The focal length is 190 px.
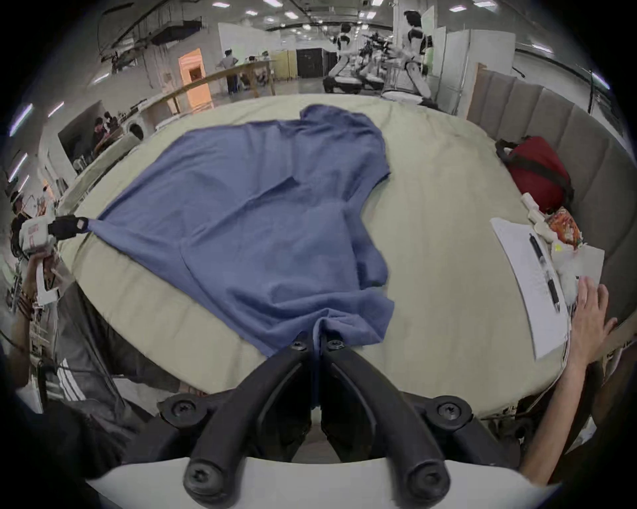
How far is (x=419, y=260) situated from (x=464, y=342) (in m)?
0.09

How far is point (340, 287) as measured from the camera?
150 mm

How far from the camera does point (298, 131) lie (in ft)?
1.10

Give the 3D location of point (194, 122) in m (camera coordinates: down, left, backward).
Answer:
(-0.631, 0.593, -0.621)

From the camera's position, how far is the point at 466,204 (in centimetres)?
22.3

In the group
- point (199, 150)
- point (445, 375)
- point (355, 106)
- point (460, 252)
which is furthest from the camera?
point (355, 106)

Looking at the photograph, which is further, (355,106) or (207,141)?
(355,106)

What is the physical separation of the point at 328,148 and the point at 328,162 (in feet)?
0.17

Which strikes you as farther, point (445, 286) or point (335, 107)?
point (335, 107)

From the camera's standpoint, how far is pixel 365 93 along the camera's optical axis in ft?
9.00

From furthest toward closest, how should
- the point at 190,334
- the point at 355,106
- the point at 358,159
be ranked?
the point at 355,106 → the point at 358,159 → the point at 190,334

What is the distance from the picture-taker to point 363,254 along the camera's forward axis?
0.585ft

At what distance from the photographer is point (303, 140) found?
0.31 metres

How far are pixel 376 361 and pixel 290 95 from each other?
1.11m

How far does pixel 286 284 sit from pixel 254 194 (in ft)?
0.47

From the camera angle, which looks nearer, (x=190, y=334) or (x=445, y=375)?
(x=445, y=375)

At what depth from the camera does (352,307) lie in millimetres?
130

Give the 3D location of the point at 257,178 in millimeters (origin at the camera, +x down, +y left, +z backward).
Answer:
(-110, 88, -247)

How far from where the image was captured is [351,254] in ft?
0.55

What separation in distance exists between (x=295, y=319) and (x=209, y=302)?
82 millimetres

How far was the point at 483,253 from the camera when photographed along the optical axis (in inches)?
6.92

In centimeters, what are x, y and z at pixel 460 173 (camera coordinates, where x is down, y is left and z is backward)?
(-15.8, -27.6, -27.4)

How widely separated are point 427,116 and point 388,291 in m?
0.75
